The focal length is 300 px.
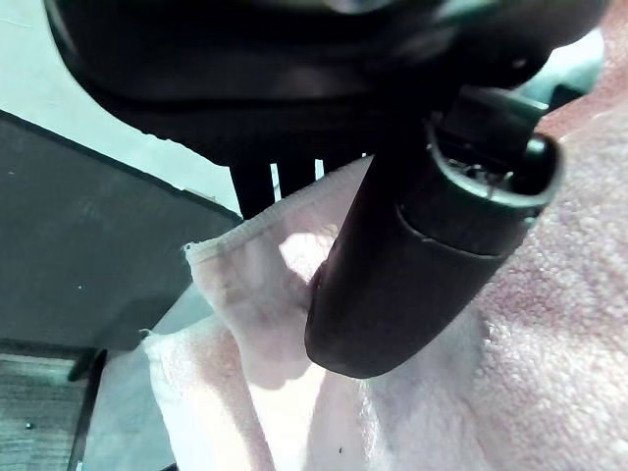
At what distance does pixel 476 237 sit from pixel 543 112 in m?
0.027

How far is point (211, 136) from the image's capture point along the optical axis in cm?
7.2

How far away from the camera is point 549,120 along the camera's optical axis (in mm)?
105

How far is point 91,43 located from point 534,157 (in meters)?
0.076

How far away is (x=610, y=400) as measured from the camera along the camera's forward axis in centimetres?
7.8

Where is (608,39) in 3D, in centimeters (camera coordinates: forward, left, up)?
(10.5, -10.3, 7.6)

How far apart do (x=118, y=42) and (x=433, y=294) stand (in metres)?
0.071

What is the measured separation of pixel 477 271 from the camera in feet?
0.192

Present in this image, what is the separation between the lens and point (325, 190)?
0.089 metres

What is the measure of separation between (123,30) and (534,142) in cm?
7.1

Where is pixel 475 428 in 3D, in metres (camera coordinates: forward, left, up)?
(0.085, -0.042, -0.052)

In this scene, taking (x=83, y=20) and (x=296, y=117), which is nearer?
(x=83, y=20)

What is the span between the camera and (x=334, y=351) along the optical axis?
0.265 ft

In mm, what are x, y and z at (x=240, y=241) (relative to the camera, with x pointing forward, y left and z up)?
(95, 28, 2)

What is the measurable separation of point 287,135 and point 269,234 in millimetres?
33

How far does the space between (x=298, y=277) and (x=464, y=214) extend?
6.5 cm

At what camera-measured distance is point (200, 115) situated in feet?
0.209

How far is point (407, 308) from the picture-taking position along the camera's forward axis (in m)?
0.063

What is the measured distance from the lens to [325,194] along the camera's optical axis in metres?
0.089
